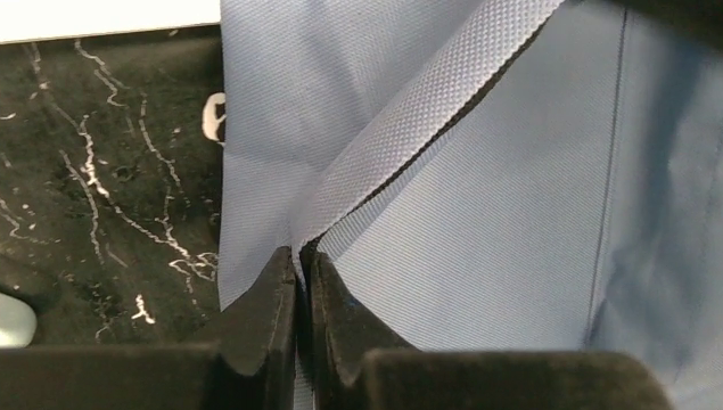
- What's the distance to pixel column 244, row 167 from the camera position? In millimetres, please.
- 178 millimetres.
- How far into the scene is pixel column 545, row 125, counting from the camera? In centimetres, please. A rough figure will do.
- 22 centimetres.
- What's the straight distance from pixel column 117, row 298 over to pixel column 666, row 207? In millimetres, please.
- 257 millimetres.
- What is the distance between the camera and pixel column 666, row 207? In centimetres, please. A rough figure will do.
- 24 centimetres.
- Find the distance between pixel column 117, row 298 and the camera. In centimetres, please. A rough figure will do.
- 21 centimetres.
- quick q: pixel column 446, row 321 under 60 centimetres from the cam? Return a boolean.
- True
